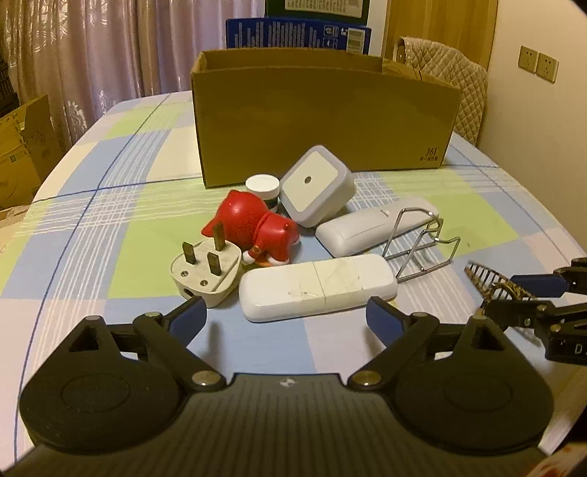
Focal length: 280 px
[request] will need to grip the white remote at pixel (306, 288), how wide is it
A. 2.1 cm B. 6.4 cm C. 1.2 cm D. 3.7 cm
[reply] D.
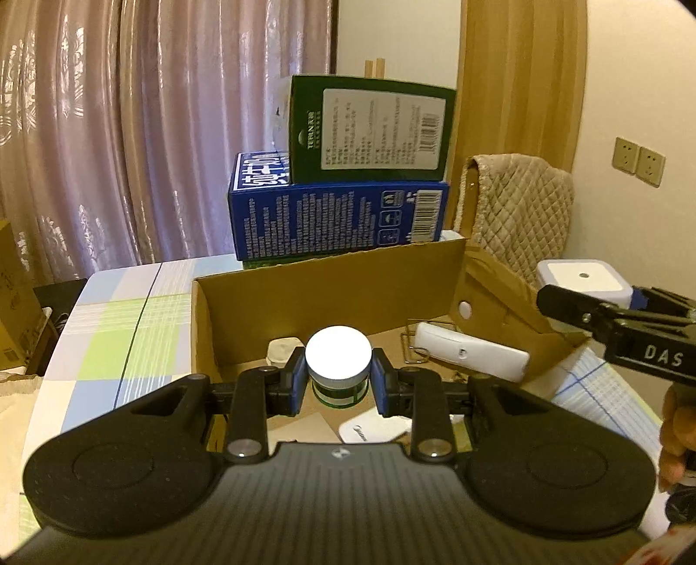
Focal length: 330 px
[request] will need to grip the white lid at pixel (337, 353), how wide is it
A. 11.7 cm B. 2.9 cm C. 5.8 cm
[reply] B.
